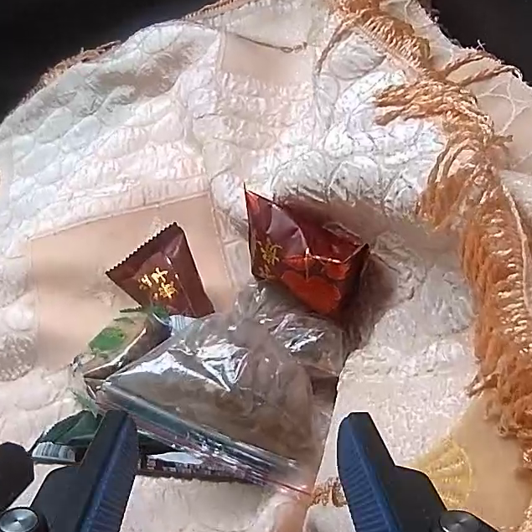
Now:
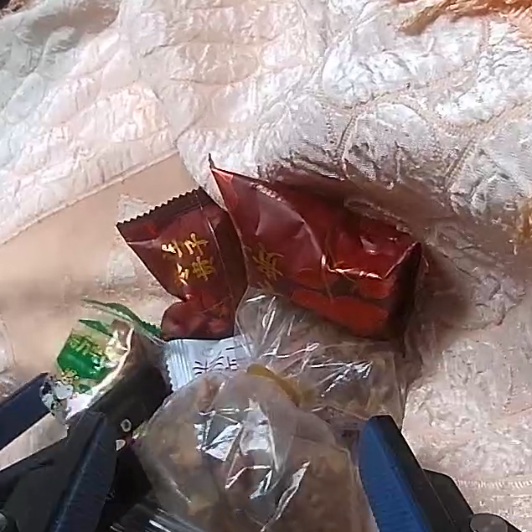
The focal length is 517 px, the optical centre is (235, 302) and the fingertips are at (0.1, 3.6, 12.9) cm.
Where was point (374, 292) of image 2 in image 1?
[335, 274]
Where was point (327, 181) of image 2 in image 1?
[316, 205]
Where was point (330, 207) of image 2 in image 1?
[314, 225]
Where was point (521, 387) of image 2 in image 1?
[420, 333]
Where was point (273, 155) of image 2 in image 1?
[286, 185]
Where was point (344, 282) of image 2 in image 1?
[318, 265]
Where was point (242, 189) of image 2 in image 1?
[263, 205]
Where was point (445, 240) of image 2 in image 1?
[382, 247]
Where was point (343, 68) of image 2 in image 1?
[338, 137]
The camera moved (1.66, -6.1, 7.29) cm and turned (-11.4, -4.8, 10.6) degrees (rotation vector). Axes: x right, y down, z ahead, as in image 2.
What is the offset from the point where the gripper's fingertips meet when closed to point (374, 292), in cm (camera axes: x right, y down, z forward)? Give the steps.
In image 1: (335, 274)
Lens distortion: small
Without the rotation = (335, 274) rotated by (11.4, 4.8, -10.6) degrees = (368, 144)
Disparity in y = 144 - 292 = -148 px
Pixels from centre = 144 - 302 = -158 px
Depth = (focal length · move down - pixels from centre · move ahead) / disparity = (517 · (-6.1) - (-158) · 7.29) / (-148) = (-3153.7 - (-1151.82)) / (-148) = -2001.88 / (-148) = 13.5 cm
Right of the camera = (x - centre x) · depth / focal length = (374 - 235) · 13.5 / 517 = 3.6 cm
Down from the camera = (y - centre y) · depth / focal length = (292 - 302) · 13.5 / 517 = -0.3 cm
From the fingertips = (right, down, depth) - fingertips = (3.6, -0.3, 13.5) - (0.1, 3.6, 12.9) = (3.5, -3.9, 0.6) cm
Would closing now pinch that exact spot? no
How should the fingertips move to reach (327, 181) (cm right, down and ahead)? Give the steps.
In image 1: (316, 205)
Lens distortion: small
Without the rotation = (316, 205) rotated by (11.4, 4.8, -10.6) degrees = (337, 72)
Disparity in y = 72 - 181 = -109 px
Pixels from centre = 72 - 302 = -230 px
Depth = (focal length · move down - pixels from centre · move ahead) / disparity = (517 · (-6.1) - (-230) · 7.29) / (-109) = (-3153.7 - (-1676.7)) / (-109) = -1477 / (-109) = 13.6 cm
Right of the camera ≈ 2.5 cm
Down from the camera ≈ -3.3 cm
From the fingertips = (right, down, depth) - fingertips = (2.5, -3.3, 13.6) - (0.1, 3.6, 12.9) = (2.4, -6.9, 0.7) cm
Would closing now pinch that exact spot? no
